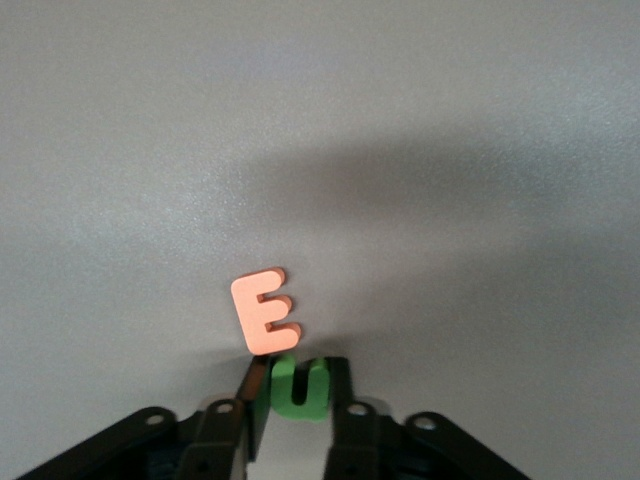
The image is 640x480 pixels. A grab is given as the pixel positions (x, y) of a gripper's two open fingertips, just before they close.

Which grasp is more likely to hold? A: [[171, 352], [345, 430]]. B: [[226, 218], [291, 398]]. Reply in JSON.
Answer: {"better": "B", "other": "misses"}

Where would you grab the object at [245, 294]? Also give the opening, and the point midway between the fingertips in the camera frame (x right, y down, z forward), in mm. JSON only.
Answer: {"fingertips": [[215, 322], [320, 296]], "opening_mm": 43, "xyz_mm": [-22, 26, 152]}

